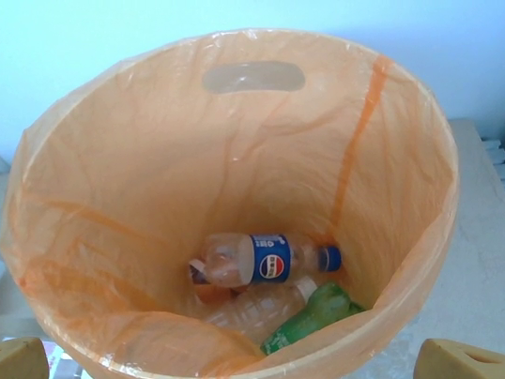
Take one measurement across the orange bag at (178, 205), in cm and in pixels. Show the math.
True span ≈ 24.7 cm
Opposite edges: (8, 190), (452, 231)
Span in the image = sqrt((452 - 8)^2 + (231 - 190)^2) = 446 px
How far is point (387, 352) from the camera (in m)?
0.417
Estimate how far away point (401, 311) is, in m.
0.154
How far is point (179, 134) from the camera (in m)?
0.353
